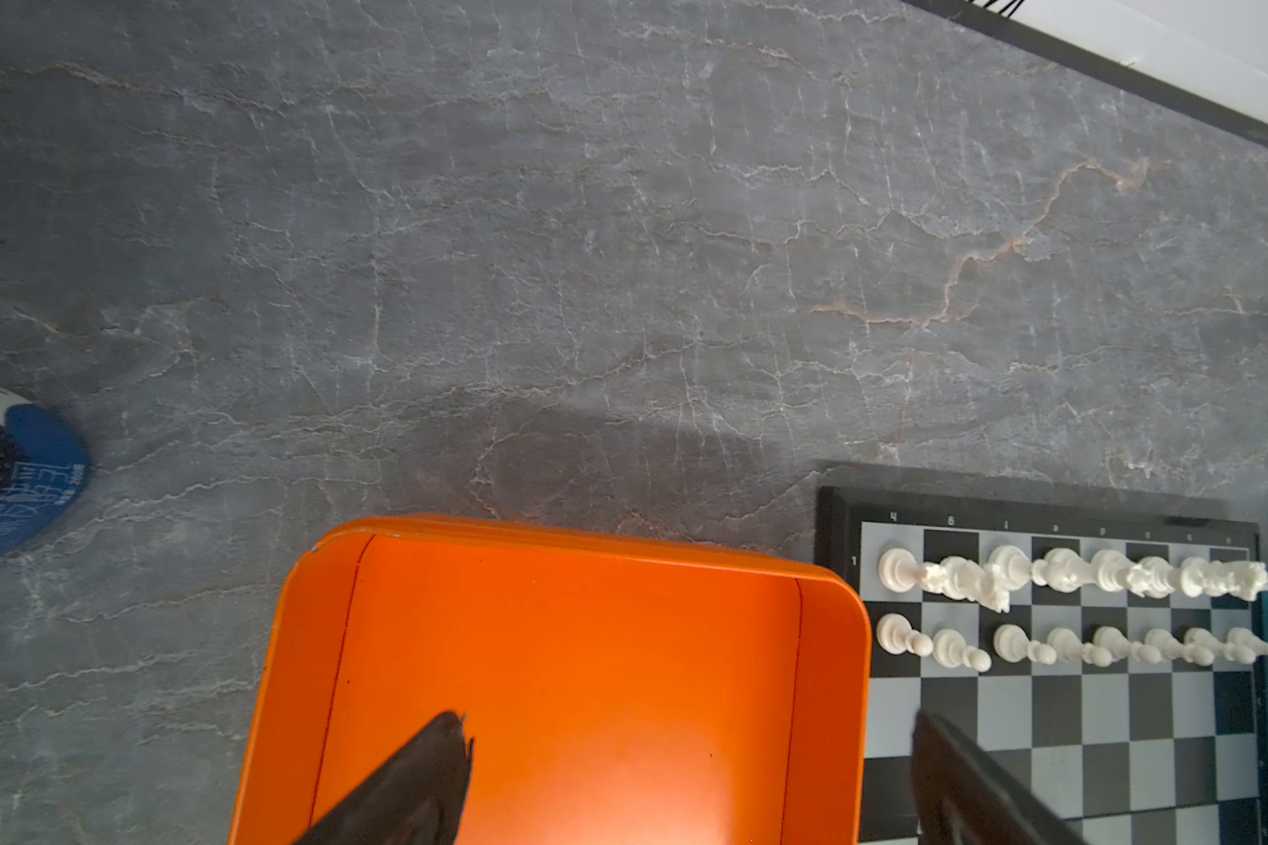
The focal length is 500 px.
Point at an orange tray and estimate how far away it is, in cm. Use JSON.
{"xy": [654, 676], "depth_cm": 20.9}
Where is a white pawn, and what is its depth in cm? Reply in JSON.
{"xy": [1014, 645], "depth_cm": 23.3}
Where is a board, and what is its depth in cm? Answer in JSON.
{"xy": [1132, 744], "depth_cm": 25.4}
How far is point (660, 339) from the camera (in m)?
0.225
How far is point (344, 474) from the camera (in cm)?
19.0
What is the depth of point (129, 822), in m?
0.166
